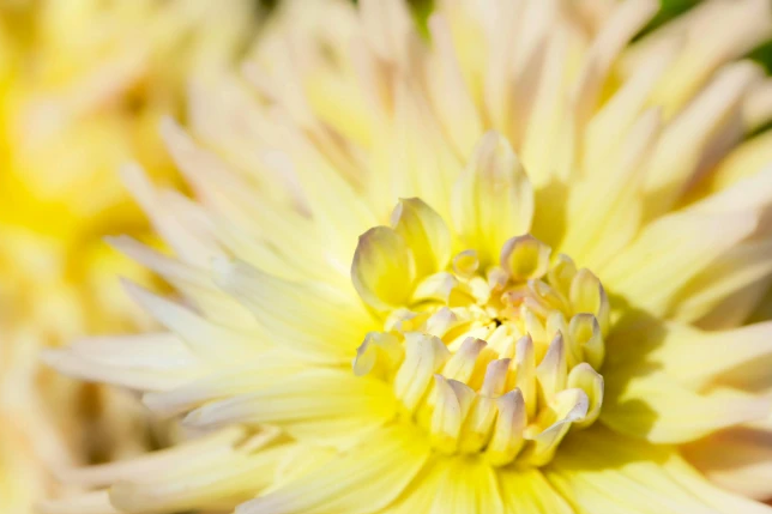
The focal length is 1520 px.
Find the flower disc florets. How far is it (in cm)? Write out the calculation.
Position in the image: (482, 338)
Edges: (360, 240), (592, 422)
Apparent size = √((592 - 360)² + (422 - 240)²) = 295 px
Physical size ≈ 4.2 cm
Depth = focal length × physical size / apparent size = 1520 × 4.2 / 295 = 21.6 cm
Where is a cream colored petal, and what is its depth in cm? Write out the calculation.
Position in the image: (306, 405)
Edges: (186, 417), (394, 398)
Apparent size = √((394 - 186)² + (417 - 398)²) = 209 px
Physical size ≈ 3.0 cm
Depth = focal length × physical size / apparent size = 1520 × 3.0 / 209 = 21.8 cm
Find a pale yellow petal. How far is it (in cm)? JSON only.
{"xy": [343, 482], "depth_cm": 21.3}
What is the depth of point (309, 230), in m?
0.232
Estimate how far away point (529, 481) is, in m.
0.219
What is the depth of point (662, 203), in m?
0.227
